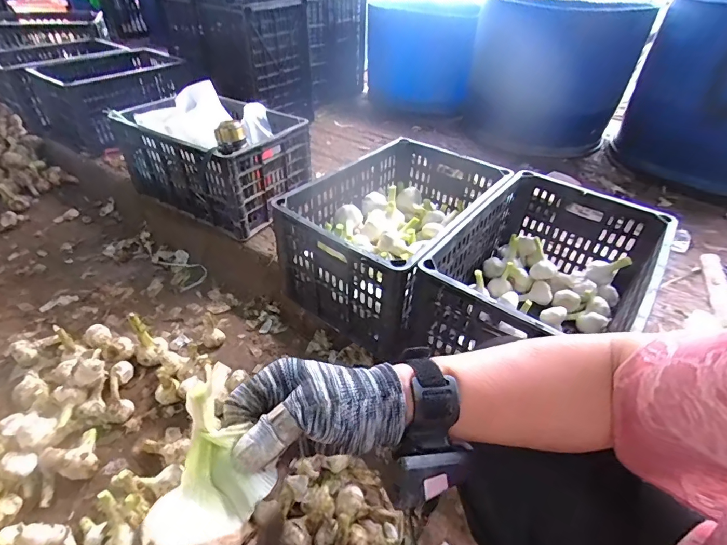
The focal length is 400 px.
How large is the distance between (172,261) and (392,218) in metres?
0.631

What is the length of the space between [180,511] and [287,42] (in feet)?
4.973

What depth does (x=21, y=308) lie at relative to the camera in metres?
0.941

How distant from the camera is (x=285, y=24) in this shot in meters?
1.368

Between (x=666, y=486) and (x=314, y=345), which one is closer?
(x=666, y=486)

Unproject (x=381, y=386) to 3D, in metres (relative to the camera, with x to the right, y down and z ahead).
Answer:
(0.013, 0.079, 0.275)

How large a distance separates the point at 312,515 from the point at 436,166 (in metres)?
0.737

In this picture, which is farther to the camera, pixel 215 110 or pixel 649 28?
pixel 649 28

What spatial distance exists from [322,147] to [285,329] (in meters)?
0.789

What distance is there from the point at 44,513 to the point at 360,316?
582mm

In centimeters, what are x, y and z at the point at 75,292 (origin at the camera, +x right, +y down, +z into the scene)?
(-71.7, 5.0, 98.9)

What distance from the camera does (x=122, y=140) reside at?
1.043m

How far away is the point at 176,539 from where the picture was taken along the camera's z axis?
0.221 meters

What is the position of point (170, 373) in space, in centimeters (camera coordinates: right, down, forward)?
(-37.2, 19.4, 76.5)

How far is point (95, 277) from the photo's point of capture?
104.1cm

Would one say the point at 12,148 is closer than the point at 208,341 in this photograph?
No

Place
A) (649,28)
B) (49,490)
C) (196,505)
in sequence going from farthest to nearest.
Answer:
(649,28) → (49,490) → (196,505)

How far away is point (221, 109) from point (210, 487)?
3.460 ft

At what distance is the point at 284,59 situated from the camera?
1.428 m

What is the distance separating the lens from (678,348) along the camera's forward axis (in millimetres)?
270

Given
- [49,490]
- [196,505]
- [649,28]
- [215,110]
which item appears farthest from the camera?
[649,28]

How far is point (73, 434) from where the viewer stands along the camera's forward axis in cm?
69.7

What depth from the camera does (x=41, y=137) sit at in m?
1.405
